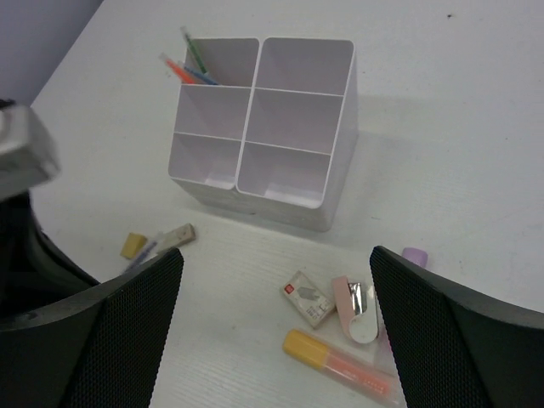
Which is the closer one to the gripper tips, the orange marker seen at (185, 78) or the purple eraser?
The purple eraser
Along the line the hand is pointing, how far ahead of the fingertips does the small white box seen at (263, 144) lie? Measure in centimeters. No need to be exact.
18 cm
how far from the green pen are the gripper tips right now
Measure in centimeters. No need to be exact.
31 cm
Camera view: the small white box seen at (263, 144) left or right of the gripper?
Left
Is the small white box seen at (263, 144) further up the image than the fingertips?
Yes
